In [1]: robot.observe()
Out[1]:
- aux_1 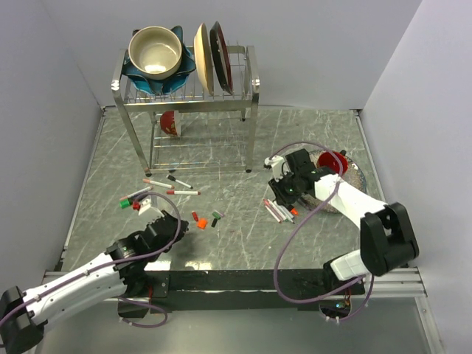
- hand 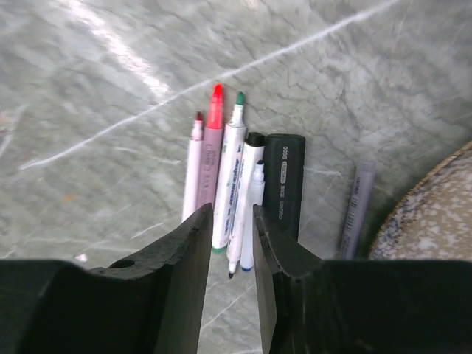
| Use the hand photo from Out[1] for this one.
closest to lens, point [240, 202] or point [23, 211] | point [240, 202] |
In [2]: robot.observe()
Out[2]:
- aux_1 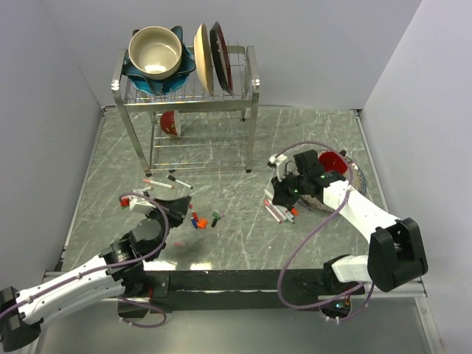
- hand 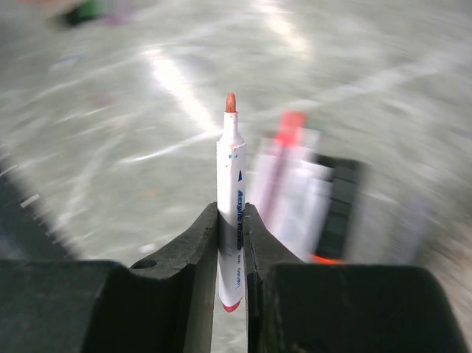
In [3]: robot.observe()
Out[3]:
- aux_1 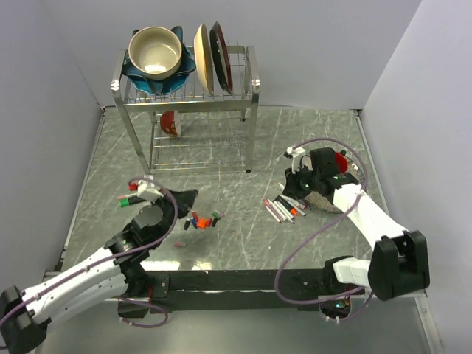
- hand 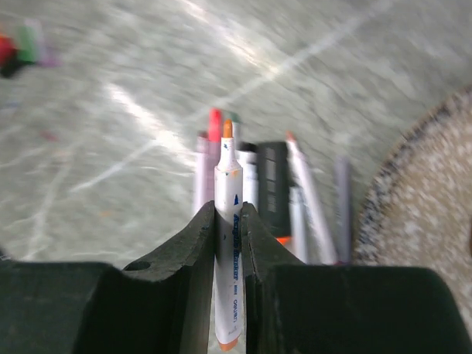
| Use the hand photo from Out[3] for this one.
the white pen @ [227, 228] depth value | 13.3 cm |
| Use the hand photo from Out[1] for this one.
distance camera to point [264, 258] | 8.1 cm |
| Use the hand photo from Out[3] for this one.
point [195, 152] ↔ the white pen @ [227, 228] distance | 13.0 cm |
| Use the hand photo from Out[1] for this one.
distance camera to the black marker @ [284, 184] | 18.0 cm |
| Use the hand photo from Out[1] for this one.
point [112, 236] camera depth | 22.2 cm |
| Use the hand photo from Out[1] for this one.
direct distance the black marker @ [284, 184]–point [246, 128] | 4.3 cm |
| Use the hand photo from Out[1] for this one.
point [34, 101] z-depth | 19.0 cm |
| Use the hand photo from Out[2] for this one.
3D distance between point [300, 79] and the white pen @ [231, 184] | 12.2 cm |
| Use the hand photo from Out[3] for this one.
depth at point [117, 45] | 25.5 cm |
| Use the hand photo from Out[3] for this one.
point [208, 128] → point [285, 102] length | 6.3 cm |
